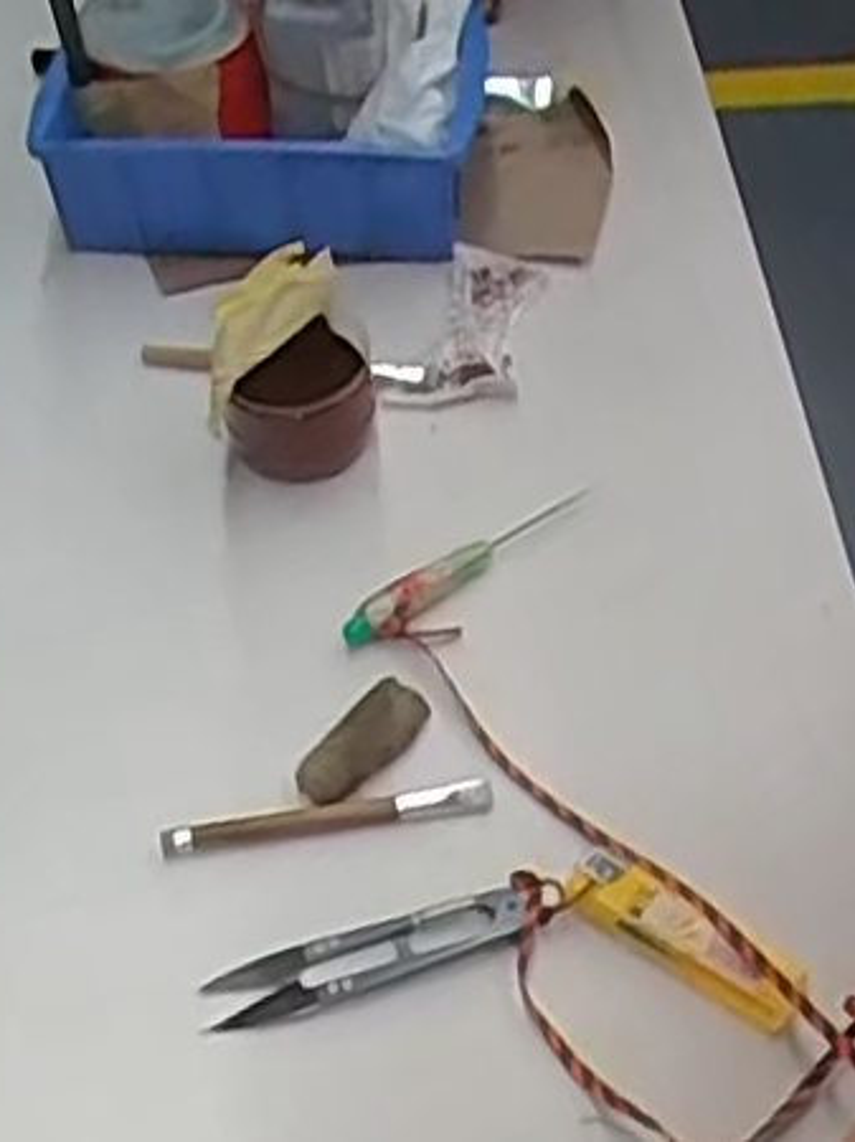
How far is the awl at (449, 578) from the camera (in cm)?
58.8
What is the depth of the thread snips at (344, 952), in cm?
48.5
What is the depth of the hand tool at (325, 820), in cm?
51.8
